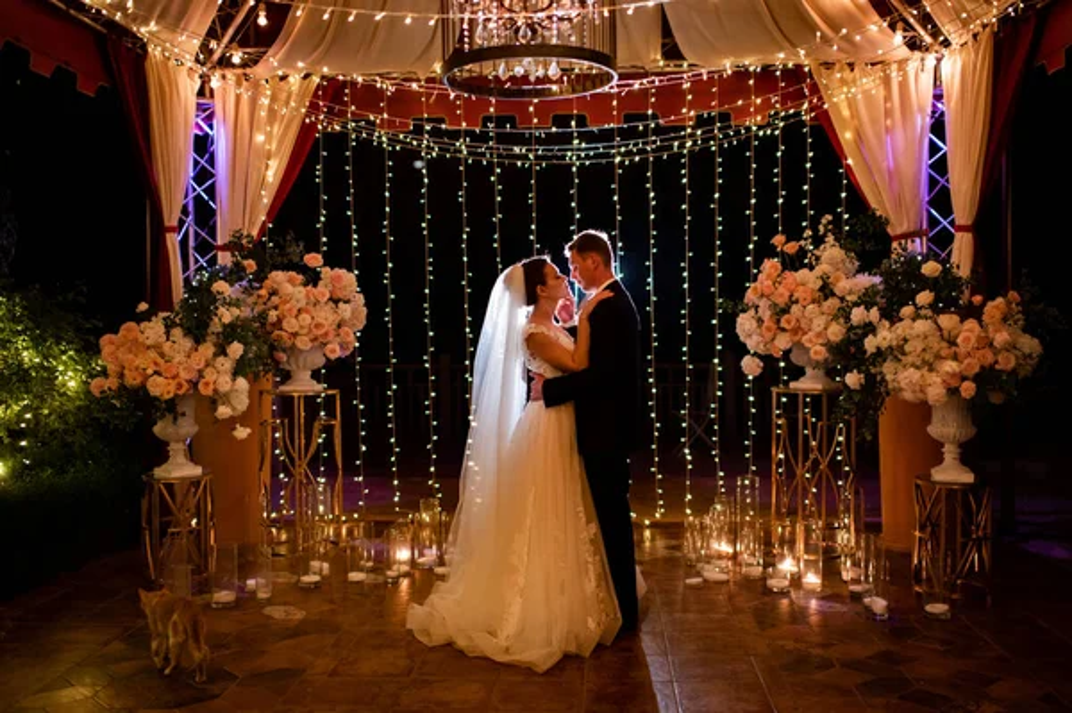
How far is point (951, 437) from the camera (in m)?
5.227
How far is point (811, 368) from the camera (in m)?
6.121
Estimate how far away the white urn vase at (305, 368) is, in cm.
635.2
